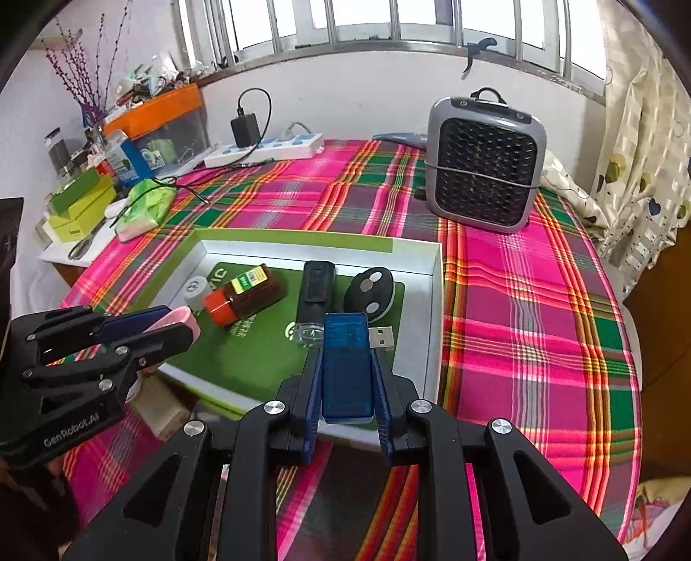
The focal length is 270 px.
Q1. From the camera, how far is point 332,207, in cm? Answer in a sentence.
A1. The distance between the lens and point 332,207 is 30.0 centimetres.

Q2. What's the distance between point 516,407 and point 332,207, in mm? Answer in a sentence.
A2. The direct distance between point 516,407 and point 332,207 works out to 270 millimetres.

